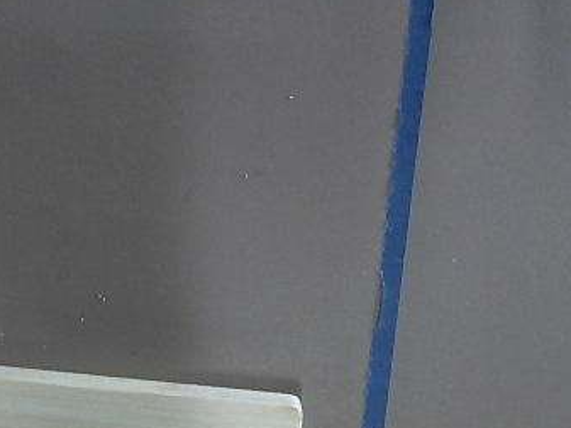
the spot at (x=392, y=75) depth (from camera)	13.5 in
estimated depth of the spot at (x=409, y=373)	14.2 in
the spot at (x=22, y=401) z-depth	13.6 in
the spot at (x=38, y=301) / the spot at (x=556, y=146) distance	9.4 in
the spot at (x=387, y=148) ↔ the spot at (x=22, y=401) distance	7.8 in
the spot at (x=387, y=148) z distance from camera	13.6 in
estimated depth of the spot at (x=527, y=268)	14.0 in
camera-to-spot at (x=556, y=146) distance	13.7 in
